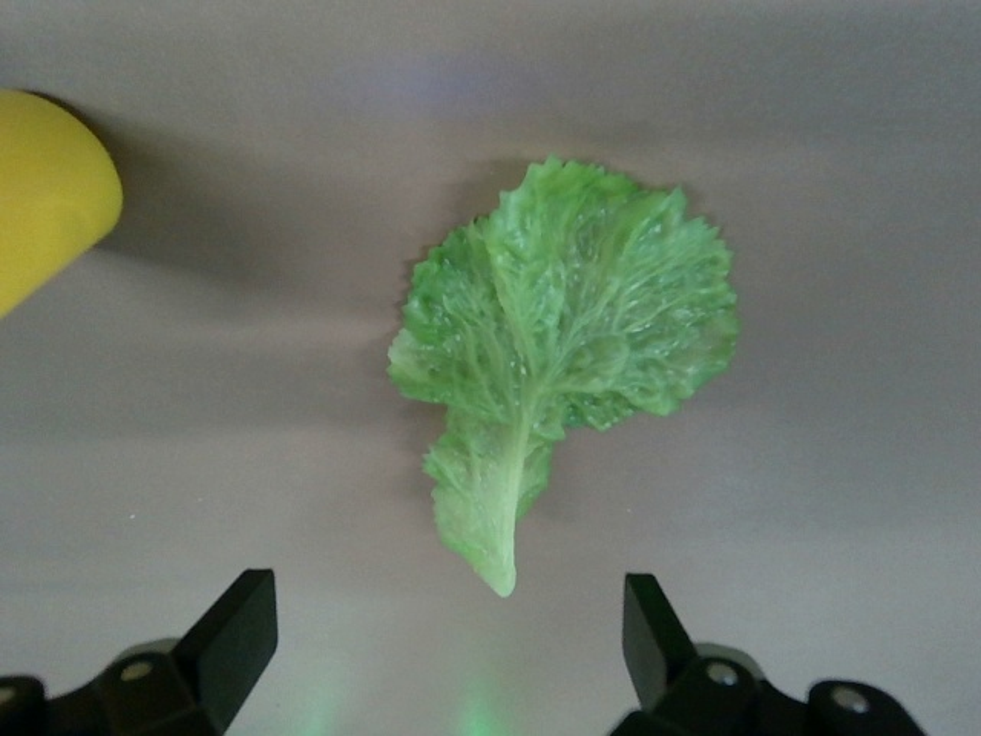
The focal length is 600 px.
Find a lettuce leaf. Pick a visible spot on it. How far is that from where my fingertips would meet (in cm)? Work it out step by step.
Where the fingertips would meet: pixel (455, 586), depth ≈ 16.4 cm
Lettuce leaf: pixel (577, 307), depth ≈ 19.8 cm
Ahead = object depth - fingertip depth = 19.8 - 16.4 = 3.4 cm
Right of the fingertips ≈ 3.8 cm
Down from the fingertips ≈ -8.1 cm
Distance = √(ahead² + right² + down²) = √(3.4² + 3.8² + (-8.1)²) = 9.6 cm
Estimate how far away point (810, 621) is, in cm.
35.0
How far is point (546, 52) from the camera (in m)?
0.168
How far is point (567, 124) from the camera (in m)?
0.180
